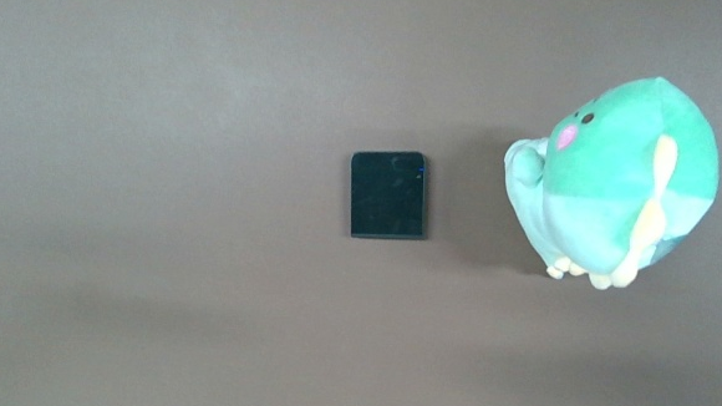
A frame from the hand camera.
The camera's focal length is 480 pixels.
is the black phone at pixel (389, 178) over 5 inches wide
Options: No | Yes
No
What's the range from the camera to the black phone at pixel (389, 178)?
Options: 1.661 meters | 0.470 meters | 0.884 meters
0.470 meters
